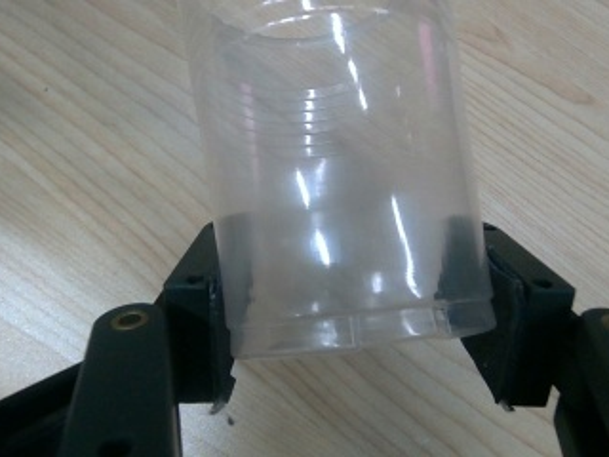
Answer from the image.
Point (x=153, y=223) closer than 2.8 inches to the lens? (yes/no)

no

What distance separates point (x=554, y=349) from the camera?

about 2.9 inches

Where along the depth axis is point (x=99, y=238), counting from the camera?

about 5.7 inches

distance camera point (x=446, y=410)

about 5.8 inches

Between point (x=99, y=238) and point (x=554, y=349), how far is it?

about 5.4 inches

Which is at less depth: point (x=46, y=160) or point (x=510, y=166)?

point (x=46, y=160)

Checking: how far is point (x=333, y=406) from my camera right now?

about 5.6 inches

